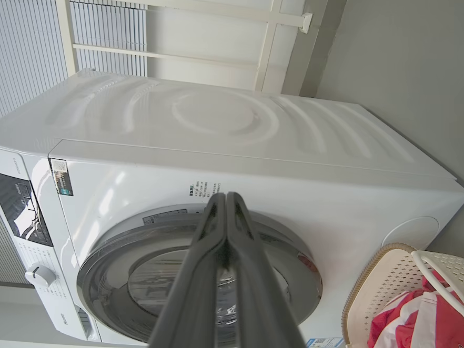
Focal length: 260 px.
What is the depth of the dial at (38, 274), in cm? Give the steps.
Physical span: about 5.5 cm
Opposite edges: (30, 266), (49, 285)
Span in pixels = sqrt((49 - 30)^2 + (285 - 266)^2) = 27 px
Distance = focal length * physical span / span in pixels = 260 * 5.5 / 27 = 53.0 cm
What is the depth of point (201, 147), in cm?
43.7
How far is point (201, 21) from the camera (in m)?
1.120
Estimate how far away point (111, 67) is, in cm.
121.6
